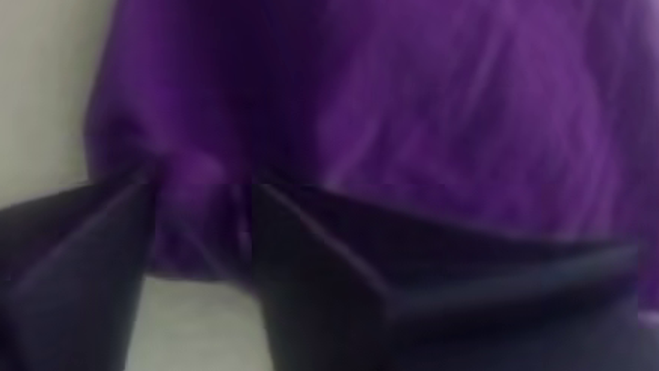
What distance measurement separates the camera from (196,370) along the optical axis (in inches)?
5.78

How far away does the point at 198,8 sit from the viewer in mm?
124

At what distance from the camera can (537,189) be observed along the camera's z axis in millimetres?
143

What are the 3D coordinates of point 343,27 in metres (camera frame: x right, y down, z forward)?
(0.004, -0.037, 0.119)

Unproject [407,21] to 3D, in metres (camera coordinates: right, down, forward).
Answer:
(0.020, -0.038, 0.121)

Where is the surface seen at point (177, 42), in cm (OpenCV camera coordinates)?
(-3.9, -3.6, 12.4)

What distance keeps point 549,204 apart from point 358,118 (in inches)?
2.64

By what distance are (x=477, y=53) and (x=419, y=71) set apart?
0.054ft

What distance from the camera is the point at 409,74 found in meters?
0.12

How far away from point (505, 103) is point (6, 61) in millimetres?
141

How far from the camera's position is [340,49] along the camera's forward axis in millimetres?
120

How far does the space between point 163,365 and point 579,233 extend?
0.13 metres

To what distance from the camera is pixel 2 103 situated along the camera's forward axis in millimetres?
126

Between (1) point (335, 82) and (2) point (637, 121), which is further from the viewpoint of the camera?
(2) point (637, 121)

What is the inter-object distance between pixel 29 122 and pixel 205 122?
0.05m

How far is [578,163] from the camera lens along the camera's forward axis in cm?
14.5

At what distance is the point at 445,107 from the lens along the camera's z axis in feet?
0.43

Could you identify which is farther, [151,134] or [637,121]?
[637,121]

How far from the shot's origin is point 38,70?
0.13 metres

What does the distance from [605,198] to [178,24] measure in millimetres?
141
